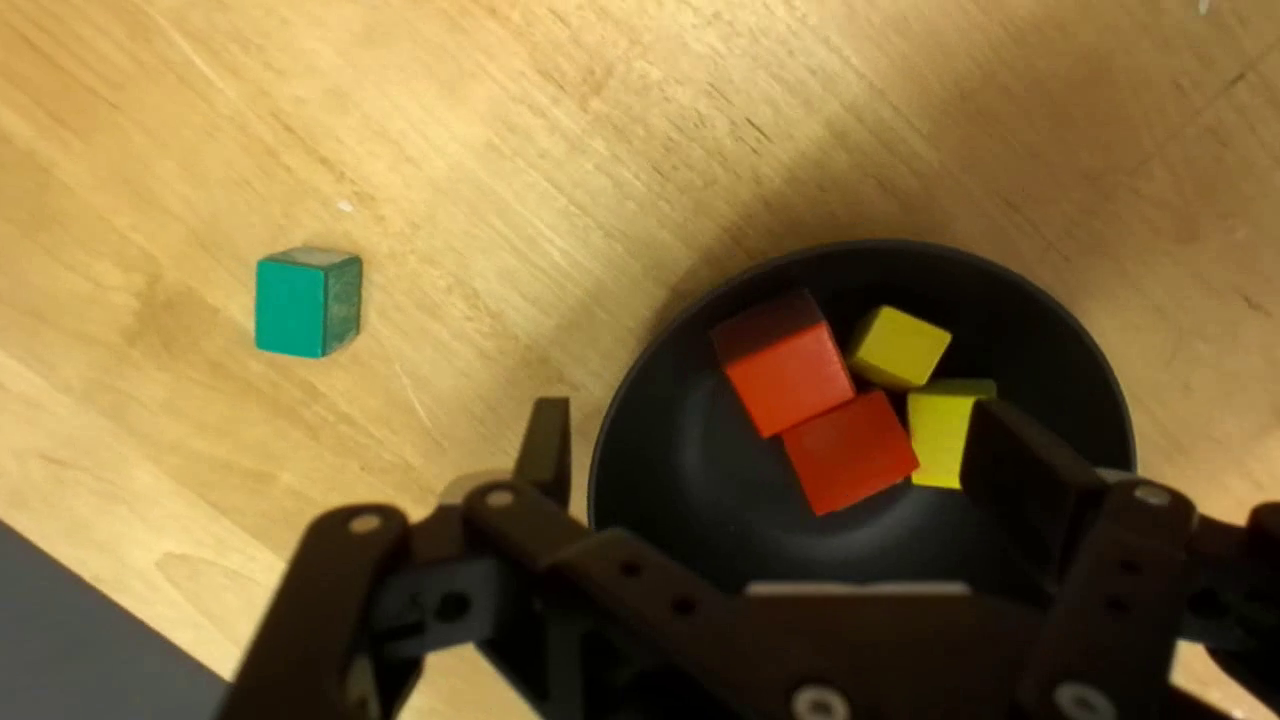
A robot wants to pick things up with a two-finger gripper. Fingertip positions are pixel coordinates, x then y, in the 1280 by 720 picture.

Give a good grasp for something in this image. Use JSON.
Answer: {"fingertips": [[319, 197], [346, 381]]}

